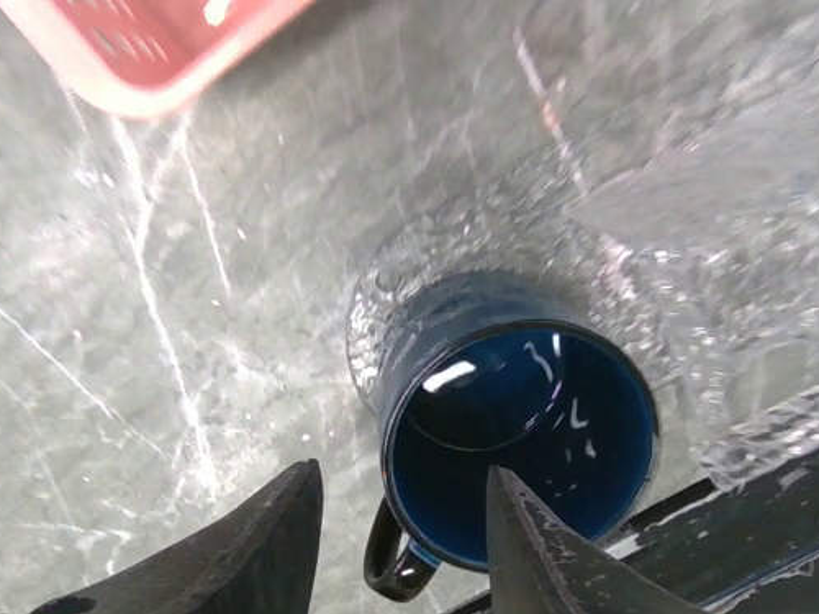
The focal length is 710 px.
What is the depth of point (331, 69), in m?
0.25
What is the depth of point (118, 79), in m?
0.17
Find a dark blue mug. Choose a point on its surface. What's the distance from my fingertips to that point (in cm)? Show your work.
Where the fingertips would meet: pixel (403, 480), depth: about 14.9 cm
Dark blue mug: pixel (508, 392), depth: about 29.5 cm
Forward = object depth - fingertip depth = 29.5 - 14.9 = 14.6 cm
Right of the fingertips: about 3.8 cm
Down from the fingertips: about -2.0 cm
Distance = sqrt(forward^2 + right^2 + down^2) = sqrt(14.6^2 + 3.8^2 + (-2.0)^2) = 15.2 cm
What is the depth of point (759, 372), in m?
0.32
